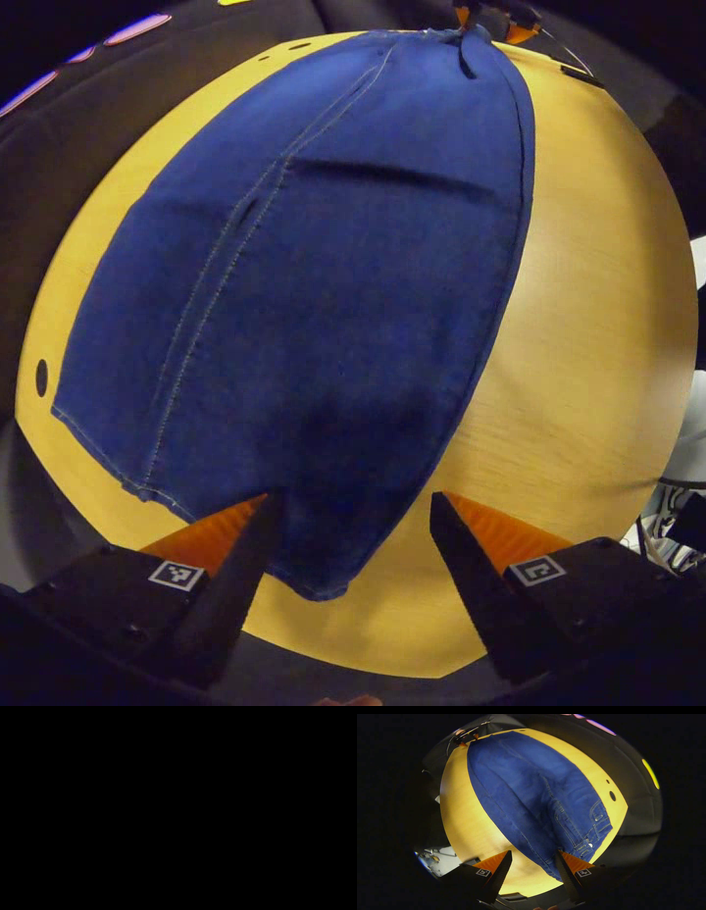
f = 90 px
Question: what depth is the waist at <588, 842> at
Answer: It's about 19.9 centimetres away.

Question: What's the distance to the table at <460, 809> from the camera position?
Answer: The table at <460, 809> sits about 19.8 centimetres away.

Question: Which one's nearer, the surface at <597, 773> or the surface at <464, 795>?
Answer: Closer: the surface at <464, 795>

